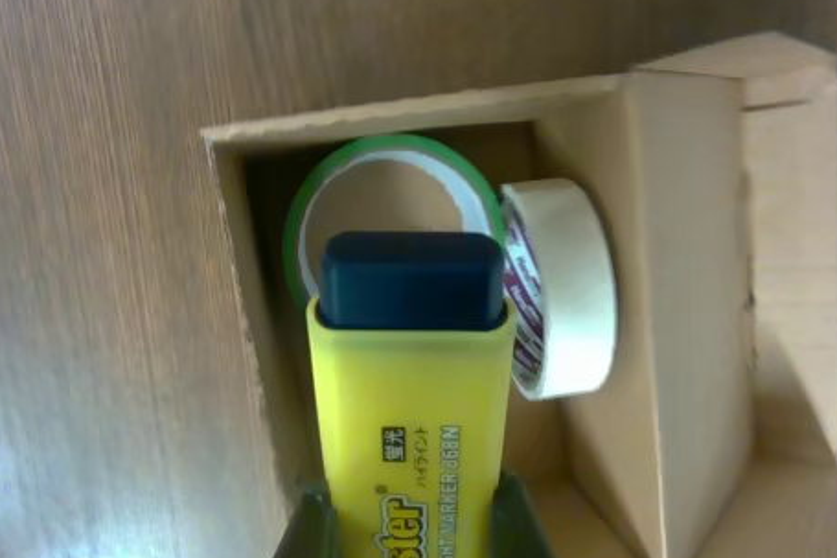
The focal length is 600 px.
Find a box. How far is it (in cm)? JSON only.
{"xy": [677, 465], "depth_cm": 23.3}
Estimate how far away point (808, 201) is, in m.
0.274
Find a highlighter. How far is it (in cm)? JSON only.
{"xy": [412, 315], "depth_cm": 7.4}
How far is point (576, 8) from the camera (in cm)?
28.5
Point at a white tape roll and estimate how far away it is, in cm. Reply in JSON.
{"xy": [560, 279], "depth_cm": 21.8}
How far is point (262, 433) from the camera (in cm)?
29.7
